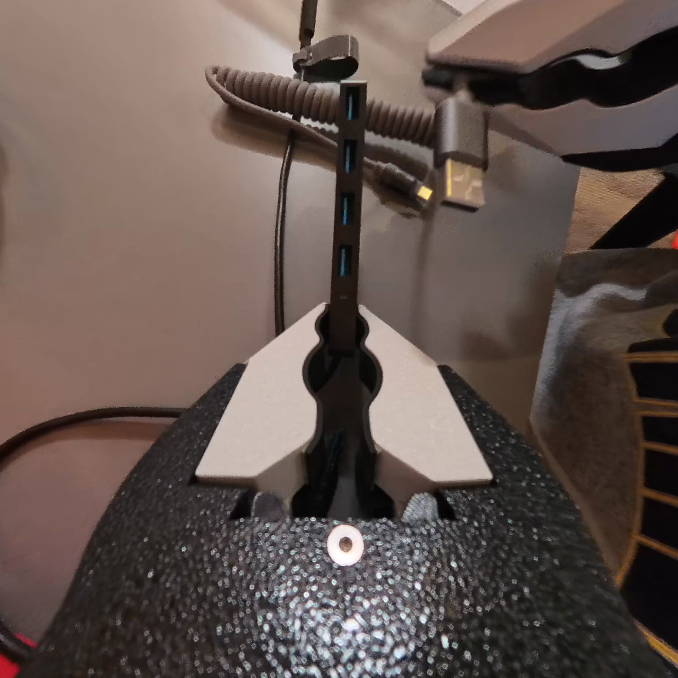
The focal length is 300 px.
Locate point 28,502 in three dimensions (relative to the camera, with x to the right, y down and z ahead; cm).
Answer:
(-12.3, 6.4, 12.0)

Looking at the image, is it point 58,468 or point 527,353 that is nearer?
point 58,468

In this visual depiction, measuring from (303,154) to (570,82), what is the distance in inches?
5.12

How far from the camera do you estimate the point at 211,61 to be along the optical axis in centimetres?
18.7

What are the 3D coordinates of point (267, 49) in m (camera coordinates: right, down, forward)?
(-0.046, -0.190, 0.195)

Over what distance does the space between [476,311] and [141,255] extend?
0.179 m

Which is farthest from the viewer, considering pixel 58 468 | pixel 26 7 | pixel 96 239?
pixel 26 7

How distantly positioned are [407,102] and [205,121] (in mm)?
130

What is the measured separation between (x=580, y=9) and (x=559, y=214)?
145 mm

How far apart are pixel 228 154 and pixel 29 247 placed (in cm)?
10.8

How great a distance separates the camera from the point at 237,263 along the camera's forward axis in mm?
156

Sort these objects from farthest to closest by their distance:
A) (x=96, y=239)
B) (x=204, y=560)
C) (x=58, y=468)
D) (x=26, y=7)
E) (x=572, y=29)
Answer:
(x=26, y=7) → (x=96, y=239) → (x=58, y=468) → (x=572, y=29) → (x=204, y=560)

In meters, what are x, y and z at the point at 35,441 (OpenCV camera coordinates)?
(-0.125, 0.042, 0.126)

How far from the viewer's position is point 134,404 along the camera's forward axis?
0.439ft

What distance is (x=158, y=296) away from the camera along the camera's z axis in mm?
147

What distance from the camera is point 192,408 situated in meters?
0.080

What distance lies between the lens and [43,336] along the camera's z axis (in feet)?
0.447

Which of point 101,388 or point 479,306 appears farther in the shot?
point 479,306

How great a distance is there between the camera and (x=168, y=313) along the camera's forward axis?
0.146 metres

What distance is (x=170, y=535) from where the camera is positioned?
0.179ft

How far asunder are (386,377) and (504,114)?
0.303 feet

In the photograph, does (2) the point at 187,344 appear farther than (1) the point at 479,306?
No

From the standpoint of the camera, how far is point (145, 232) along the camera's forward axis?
154mm
